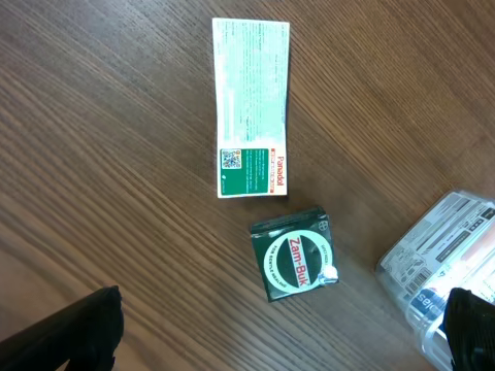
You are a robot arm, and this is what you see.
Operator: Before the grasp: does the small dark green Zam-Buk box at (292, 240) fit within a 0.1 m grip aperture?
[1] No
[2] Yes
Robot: 2
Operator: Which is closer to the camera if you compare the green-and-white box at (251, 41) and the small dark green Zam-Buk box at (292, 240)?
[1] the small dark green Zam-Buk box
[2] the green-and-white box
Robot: 2
